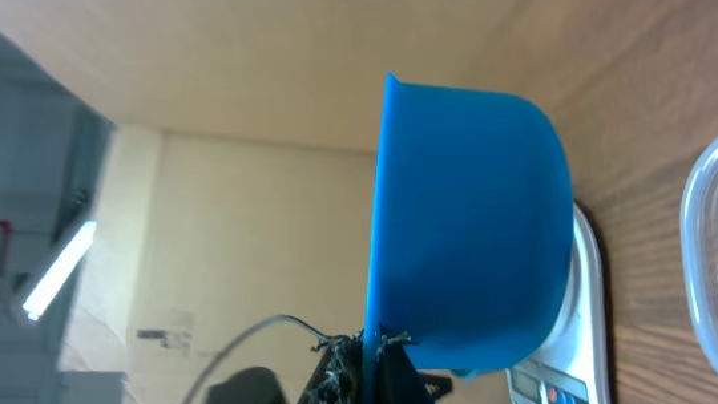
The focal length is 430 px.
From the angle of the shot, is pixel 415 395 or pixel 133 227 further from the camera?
pixel 133 227

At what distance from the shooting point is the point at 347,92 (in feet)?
2.803

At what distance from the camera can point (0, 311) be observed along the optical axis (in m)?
3.107

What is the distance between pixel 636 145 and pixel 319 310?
0.984 m

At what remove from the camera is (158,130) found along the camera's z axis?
1.197m

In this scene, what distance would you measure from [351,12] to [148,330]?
962 millimetres

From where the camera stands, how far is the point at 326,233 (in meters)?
1.214

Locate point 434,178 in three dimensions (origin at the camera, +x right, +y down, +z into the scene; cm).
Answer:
(1.8, -0.6, 10.2)

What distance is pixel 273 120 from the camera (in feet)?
3.459

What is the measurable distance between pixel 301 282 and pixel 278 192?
0.844ft

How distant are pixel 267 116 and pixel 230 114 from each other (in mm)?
98

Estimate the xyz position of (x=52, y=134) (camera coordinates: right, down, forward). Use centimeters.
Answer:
(-232.6, -51.1, 335.1)

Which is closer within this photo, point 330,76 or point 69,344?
point 330,76

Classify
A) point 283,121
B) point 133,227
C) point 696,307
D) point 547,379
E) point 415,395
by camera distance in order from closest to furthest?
point 415,395
point 696,307
point 547,379
point 283,121
point 133,227

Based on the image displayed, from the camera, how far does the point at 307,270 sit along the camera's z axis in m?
1.195

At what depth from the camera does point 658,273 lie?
28.5 cm

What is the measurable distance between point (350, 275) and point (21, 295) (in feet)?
10.085

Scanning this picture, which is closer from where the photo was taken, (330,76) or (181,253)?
(330,76)

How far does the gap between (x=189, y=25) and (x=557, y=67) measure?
0.551 meters

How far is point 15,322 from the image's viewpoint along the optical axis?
311.1cm

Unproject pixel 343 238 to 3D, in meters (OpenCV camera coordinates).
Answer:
(-0.041, 0.102, 1.216)

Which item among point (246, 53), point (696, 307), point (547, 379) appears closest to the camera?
point (696, 307)

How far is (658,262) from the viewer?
0.285m
